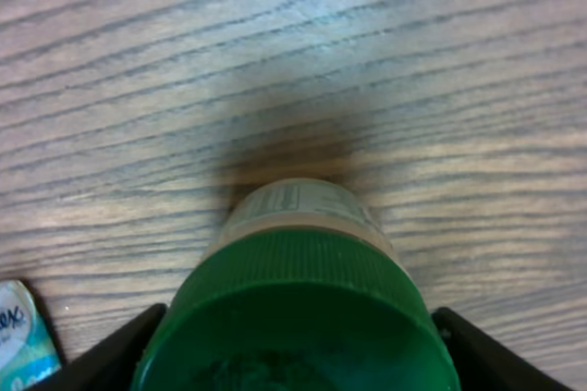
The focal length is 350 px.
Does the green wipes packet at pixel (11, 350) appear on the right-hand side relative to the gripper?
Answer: No.
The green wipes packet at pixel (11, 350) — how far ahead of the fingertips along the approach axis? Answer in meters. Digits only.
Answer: 0.024
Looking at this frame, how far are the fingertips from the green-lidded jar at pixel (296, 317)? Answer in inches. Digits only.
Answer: 1.4
